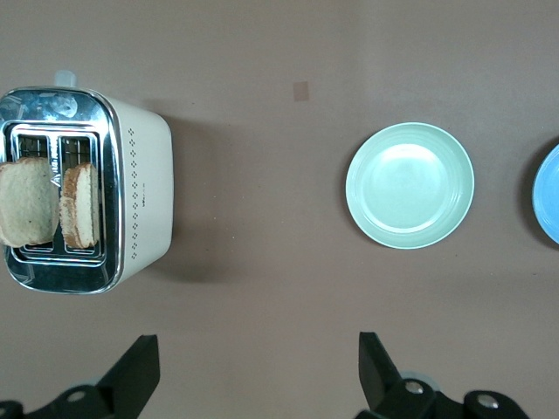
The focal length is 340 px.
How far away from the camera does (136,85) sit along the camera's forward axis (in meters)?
0.55

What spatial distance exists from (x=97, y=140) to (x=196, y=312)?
34.5 centimetres

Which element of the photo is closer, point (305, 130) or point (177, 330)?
point (305, 130)

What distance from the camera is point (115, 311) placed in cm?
61.0

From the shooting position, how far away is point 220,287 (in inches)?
23.35

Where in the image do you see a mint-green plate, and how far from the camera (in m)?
(409, 185), 0.543 m

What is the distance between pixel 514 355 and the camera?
578 mm

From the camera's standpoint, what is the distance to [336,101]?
1.769 feet

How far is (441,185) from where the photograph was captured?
539mm

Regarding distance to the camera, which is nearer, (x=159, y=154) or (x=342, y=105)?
(x=159, y=154)

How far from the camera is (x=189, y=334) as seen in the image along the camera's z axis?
23.97 inches

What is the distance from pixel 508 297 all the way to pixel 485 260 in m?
0.08

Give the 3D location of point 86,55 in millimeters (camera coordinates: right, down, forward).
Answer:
(-323, -260, 551)

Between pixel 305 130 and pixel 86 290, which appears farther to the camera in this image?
pixel 305 130

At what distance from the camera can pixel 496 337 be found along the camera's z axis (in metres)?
0.58

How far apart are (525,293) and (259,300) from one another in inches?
17.66

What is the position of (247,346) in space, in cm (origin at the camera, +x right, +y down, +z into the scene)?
(-6.2, 23.8, 60.5)

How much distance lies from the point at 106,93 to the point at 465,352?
29.59 inches
